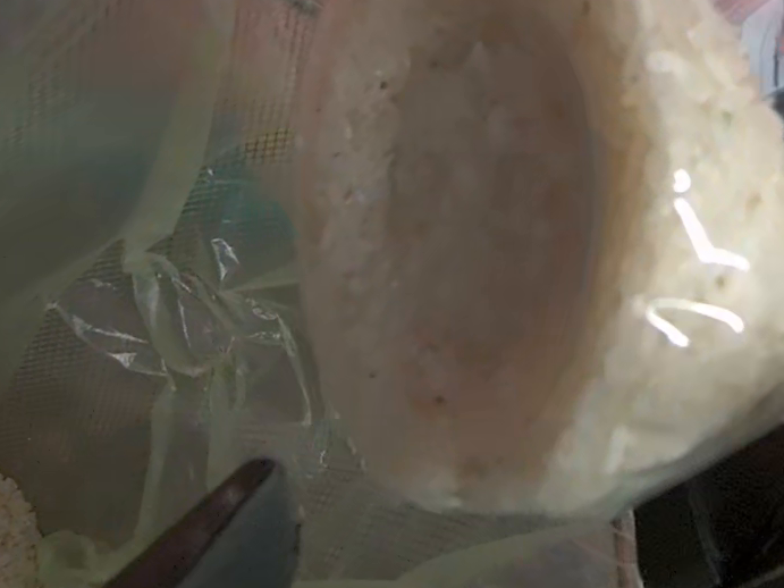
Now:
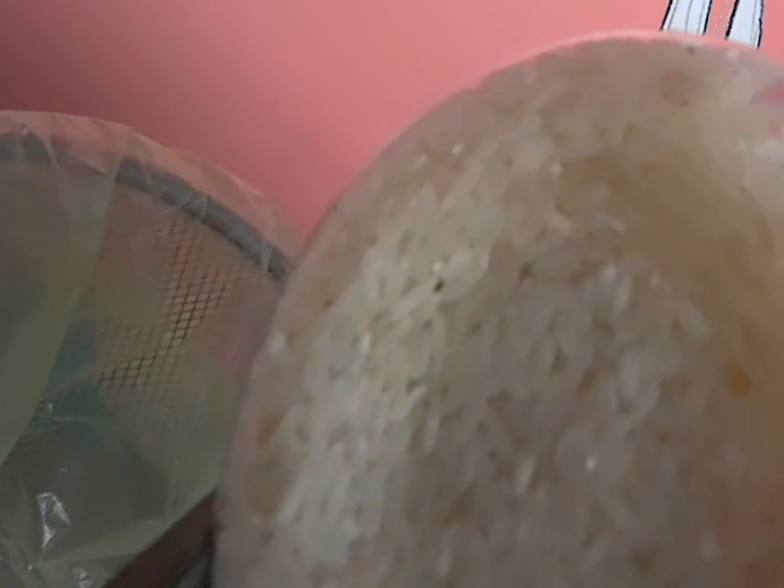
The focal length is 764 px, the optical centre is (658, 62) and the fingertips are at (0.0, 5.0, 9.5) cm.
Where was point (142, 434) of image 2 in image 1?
[279, 196]
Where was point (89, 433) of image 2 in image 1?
[241, 193]
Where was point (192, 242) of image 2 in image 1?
[304, 32]
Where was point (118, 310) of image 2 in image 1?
[252, 88]
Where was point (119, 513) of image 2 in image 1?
[273, 257]
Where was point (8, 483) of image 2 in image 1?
[187, 231]
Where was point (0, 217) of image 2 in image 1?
[154, 0]
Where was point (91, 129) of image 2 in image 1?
out of view
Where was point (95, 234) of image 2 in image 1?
[228, 18]
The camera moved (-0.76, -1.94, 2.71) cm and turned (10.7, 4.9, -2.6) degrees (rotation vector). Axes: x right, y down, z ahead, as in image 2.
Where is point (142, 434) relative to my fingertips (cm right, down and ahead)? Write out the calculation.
Same point in image 1: (279, 196)
Lens distortion: small, but non-square pixels can throw off triangulation
Depth: about 25.7 cm
Right of the camera: about -17.4 cm
Down from the camera: about 11.7 cm
Offset = (right, down, depth) - fingertips = (-17.4, 11.7, 25.7) - (0.0, 5.0, 9.5) = (-17.4, 6.7, 16.2) cm
Is that point where the fingertips would close? no
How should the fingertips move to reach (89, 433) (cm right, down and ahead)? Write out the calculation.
Same point in image 1: (241, 193)
Lens distortion: small, but non-square pixels can throw off triangulation
Depth: about 25.0 cm
Right of the camera: about -18.6 cm
Down from the camera: about 11.4 cm
Offset = (right, down, depth) - fingertips = (-18.6, 11.4, 25.0) - (0.0, 5.0, 9.5) = (-18.6, 6.4, 15.5) cm
Is that point where the fingertips would close? no
